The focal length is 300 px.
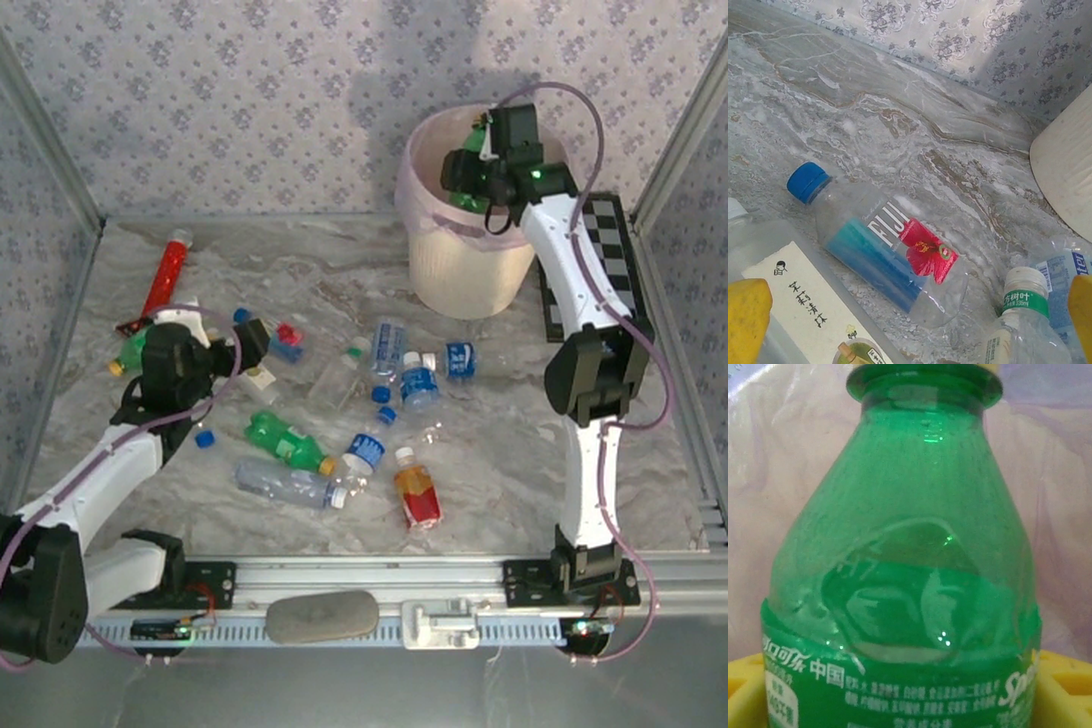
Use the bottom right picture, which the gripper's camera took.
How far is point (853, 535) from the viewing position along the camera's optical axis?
0.066 meters

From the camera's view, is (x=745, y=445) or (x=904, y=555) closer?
(x=904, y=555)

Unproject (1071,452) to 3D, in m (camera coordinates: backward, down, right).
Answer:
(-0.159, -0.049, 0.085)

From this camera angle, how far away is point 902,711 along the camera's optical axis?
0.054m

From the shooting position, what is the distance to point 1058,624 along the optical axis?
28.4cm

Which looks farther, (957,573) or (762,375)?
(762,375)

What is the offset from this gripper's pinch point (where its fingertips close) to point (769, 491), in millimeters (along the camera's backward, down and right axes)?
(-48, -62, -65)

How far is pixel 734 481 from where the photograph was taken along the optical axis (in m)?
0.125

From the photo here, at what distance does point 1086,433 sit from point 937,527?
121mm

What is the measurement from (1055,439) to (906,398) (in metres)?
0.115

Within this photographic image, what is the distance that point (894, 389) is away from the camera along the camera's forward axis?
0.074m

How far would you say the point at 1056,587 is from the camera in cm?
26.5

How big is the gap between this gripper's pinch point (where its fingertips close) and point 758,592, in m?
0.102

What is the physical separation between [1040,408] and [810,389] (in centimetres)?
10.8

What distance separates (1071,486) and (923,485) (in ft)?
0.475

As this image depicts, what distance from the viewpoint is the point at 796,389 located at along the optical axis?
123 millimetres

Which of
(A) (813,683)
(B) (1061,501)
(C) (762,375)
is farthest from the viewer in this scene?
(B) (1061,501)

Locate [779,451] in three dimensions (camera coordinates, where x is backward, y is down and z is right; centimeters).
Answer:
(-13.5, -4.4, -6.1)

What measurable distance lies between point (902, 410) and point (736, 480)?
9.0 centimetres

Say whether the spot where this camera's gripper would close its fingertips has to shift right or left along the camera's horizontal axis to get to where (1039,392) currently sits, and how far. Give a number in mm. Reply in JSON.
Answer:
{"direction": "right", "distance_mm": 63}

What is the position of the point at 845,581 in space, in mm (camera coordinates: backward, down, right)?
(-62, 7, -14)

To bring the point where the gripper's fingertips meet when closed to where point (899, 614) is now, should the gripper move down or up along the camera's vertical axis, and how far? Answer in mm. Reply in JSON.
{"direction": "up", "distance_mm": 22}

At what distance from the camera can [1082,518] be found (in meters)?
0.193

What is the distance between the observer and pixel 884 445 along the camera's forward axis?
0.074 metres

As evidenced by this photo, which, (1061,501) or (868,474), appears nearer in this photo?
(868,474)

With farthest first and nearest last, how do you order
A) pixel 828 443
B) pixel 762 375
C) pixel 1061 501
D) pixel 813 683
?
1. pixel 1061 501
2. pixel 828 443
3. pixel 762 375
4. pixel 813 683

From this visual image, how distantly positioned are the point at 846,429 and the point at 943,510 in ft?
0.337
